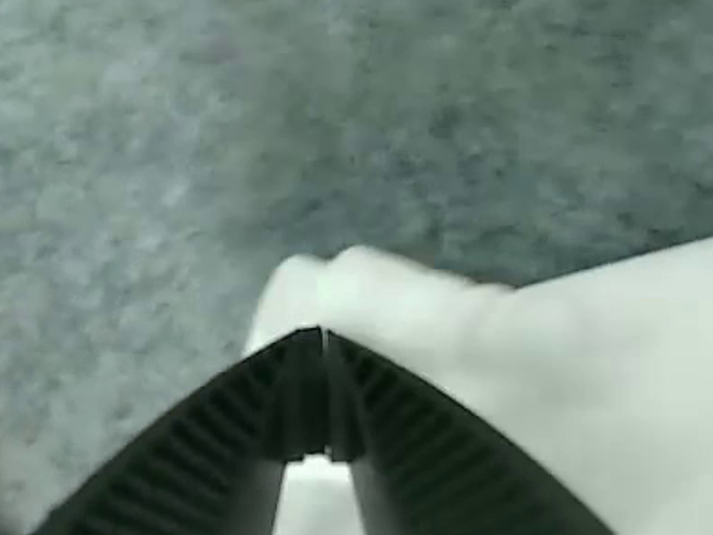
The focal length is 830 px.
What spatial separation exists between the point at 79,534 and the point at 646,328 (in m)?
0.087

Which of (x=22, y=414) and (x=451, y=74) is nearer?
(x=451, y=74)

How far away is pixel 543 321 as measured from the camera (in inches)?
5.05

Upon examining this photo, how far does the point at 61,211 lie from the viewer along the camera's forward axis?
14.3 centimetres

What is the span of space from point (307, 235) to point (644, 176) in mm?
55

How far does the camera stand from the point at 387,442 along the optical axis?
0.106 meters

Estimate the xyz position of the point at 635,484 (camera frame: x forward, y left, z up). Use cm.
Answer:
(13.0, -4.3, -3.4)

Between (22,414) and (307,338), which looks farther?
(22,414)

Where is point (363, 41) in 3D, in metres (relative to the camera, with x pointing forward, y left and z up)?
(0.131, -0.001, 0.036)

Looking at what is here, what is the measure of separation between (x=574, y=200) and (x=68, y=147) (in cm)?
8.5

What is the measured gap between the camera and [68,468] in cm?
15.0

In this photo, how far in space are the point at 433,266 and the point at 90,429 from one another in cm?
6.7

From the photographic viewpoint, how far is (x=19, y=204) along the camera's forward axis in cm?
14.3

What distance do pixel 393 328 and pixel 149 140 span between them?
2.03 inches

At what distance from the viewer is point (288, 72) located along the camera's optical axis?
13.3 cm

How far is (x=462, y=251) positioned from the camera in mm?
134

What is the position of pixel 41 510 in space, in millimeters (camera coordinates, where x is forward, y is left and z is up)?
(153, 56, -43)

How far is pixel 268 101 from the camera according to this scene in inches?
5.29

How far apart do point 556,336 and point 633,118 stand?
0.036 m

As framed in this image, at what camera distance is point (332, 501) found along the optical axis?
0.136m
